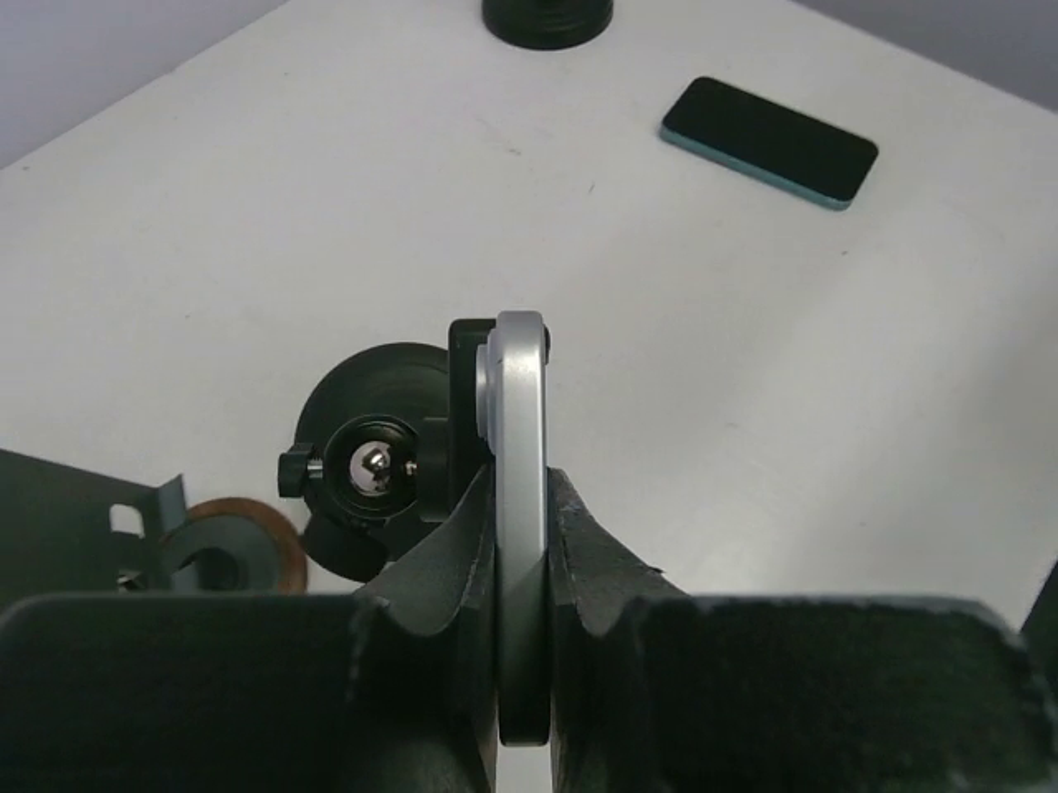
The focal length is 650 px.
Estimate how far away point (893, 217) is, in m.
0.434
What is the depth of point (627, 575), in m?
0.085
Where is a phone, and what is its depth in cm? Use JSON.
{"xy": [739, 131], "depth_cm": 46.5}
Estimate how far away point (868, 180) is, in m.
0.450
